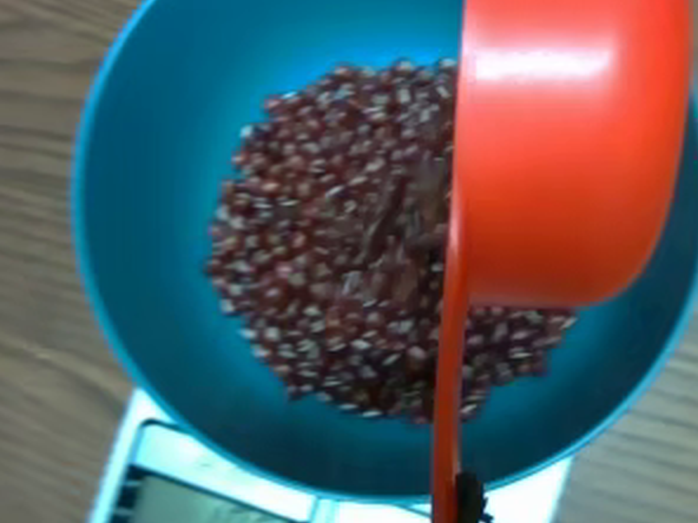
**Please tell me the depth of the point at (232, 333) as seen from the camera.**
approx. 25 cm

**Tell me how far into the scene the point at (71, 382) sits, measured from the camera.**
approx. 31 cm

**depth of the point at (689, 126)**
approx. 19 cm

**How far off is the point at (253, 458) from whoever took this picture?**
approx. 19 cm

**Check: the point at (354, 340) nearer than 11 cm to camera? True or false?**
false

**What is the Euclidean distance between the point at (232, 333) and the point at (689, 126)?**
approx. 15 cm

